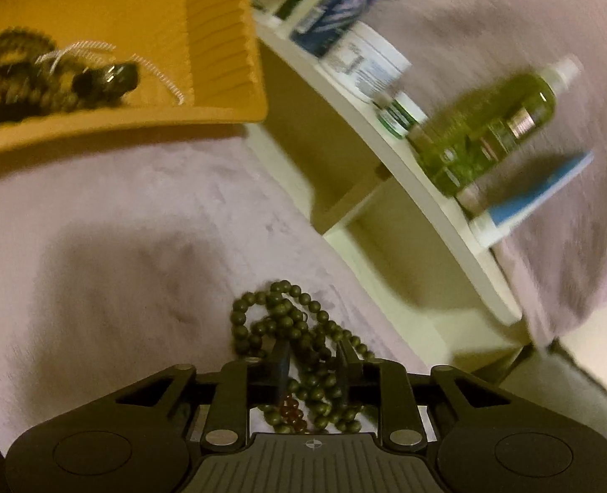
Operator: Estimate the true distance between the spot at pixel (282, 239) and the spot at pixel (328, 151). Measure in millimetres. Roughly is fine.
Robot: Approximately 142 mm
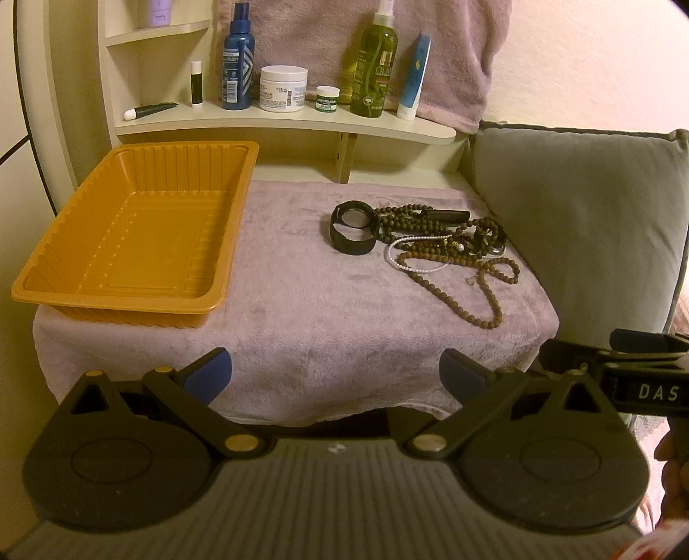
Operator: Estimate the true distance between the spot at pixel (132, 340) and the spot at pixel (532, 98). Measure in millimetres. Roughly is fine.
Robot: Approximately 714 mm
